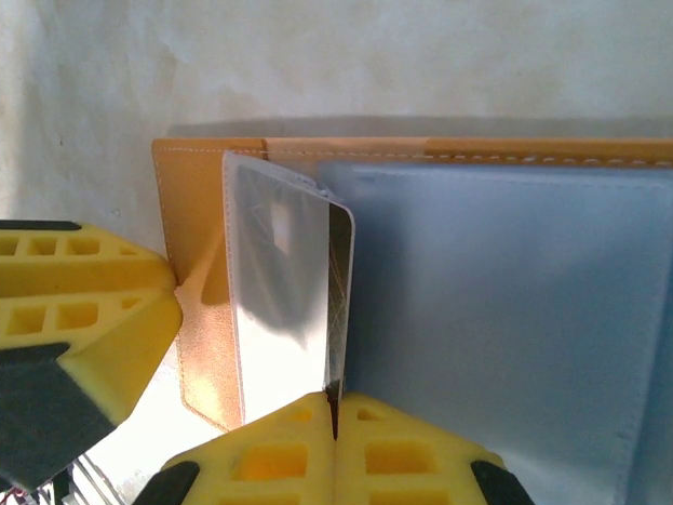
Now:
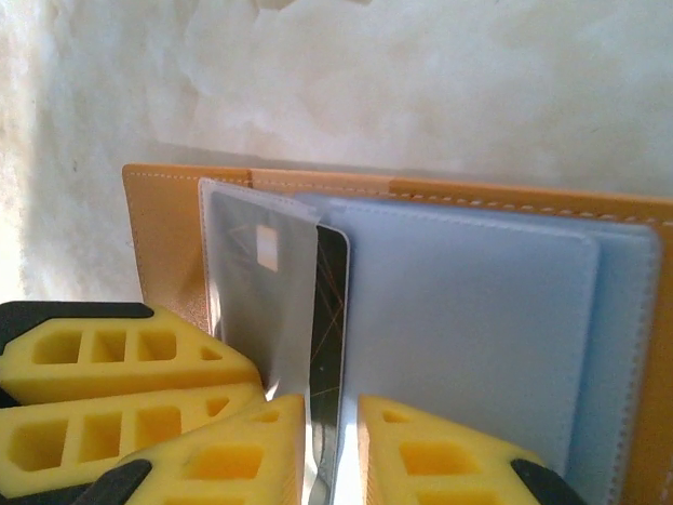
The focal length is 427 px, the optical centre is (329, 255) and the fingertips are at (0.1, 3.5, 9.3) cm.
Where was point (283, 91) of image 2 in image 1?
[255, 54]
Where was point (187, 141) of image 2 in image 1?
[167, 108]
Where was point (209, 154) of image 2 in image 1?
[188, 119]
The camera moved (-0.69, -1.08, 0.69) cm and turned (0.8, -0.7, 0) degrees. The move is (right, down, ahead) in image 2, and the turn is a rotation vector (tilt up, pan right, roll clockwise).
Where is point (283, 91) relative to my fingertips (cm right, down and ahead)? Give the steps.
Match in image 1: (255, 54)
Lens distortion: small
With the camera's turn undone = (255, 54) rotated by (-0.8, 0.7, 0) degrees = (261, 62)
Parallax in y = 62 - 91 = -29 px
Pixels from centre = 62 - 255 = -193 px
Depth = (focal length · move down - pixels from centre · move ahead) / parallax = (427 · (-1.08) - (-193) · 0.69) / (-29) = (-461.16 - (-133.17)) / (-29) = -327.99 / (-29) = 11.3 cm
Right of the camera = (x - centre x) · depth / focal length = (283 - 329) · 11.3 / 427 = -1.2 cm
Down from the camera = (y - centre y) · depth / focal length = (91 - 255) · 11.3 / 427 = -4.3 cm
Offset = (right, down, depth) - fingertips = (-1.2, -4.3, 11.3) - (0.1, 3.5, 9.3) = (-1.3, -7.8, 2.0) cm
Between the fingers? no
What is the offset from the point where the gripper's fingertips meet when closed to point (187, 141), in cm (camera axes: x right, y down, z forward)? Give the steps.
Match in image 1: (167, 108)
Lens distortion: small
With the camera's turn undone = (167, 108) rotated by (-0.8, 0.7, 0) degrees = (174, 115)
Parallax in y = 115 - 141 = -26 px
Pixels from centre = 115 - 255 = -140 px
Depth = (focal length · move down - pixels from centre · move ahead) / parallax = (427 · (-1.08) - (-140) · 0.69) / (-26) = (-461.16 - (-96.6)) / (-26) = -364.56 / (-26) = 14.0 cm
Right of the camera = (x - centre x) · depth / focal length = (187 - 329) · 14.0 / 427 = -4.7 cm
Down from the camera = (y - centre y) · depth / focal length = (141 - 255) · 14.0 / 427 = -3.7 cm
Offset = (right, down, depth) - fingertips = (-4.7, -3.7, 14.0) - (0.1, 3.5, 9.3) = (-4.8, -7.2, 4.7) cm
Between the fingers? no
